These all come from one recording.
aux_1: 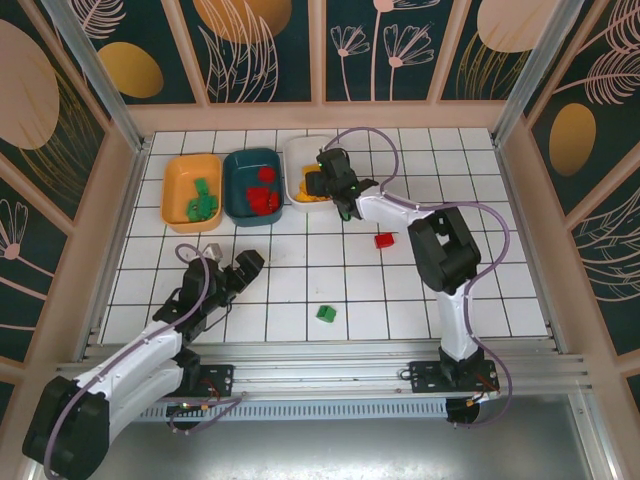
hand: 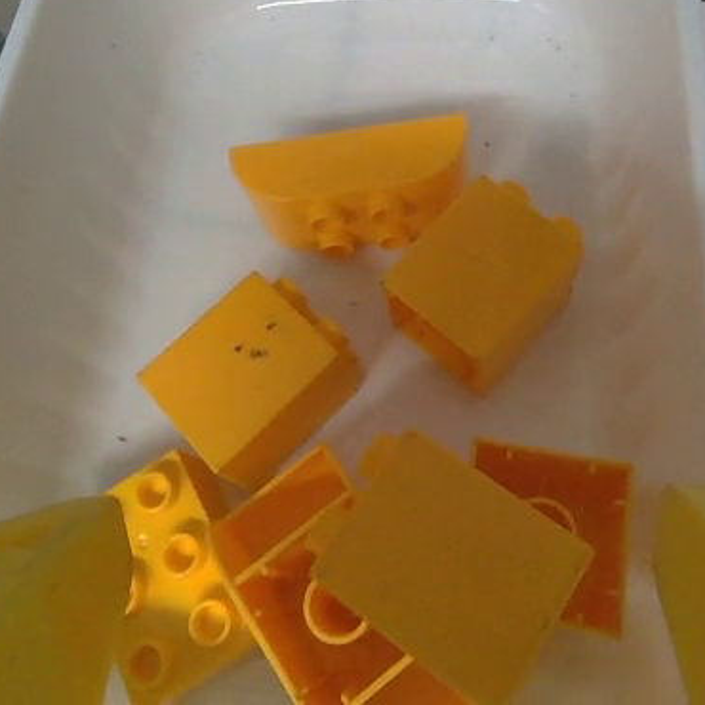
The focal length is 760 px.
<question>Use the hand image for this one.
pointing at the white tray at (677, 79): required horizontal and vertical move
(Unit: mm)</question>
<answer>right by 62 mm / up by 35 mm</answer>
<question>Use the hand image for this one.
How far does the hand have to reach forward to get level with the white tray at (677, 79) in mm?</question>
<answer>91 mm</answer>
